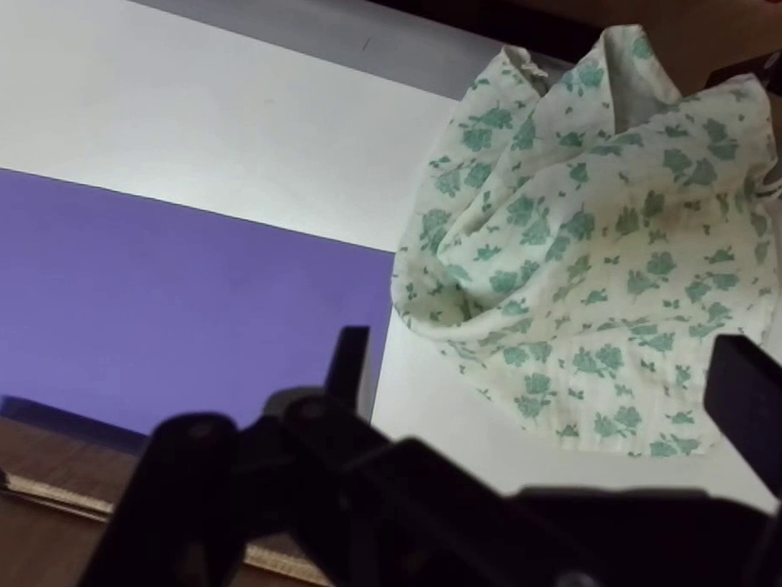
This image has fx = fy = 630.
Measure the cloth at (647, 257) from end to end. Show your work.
Real size ≈ 19.7 cm
Edges: (429, 161), (772, 312)
Apparent size = sqrt((772 - 429)^2 + (312 - 161)^2) = 375 px
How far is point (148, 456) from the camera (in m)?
0.101
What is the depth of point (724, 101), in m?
0.309
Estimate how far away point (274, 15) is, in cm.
32.1
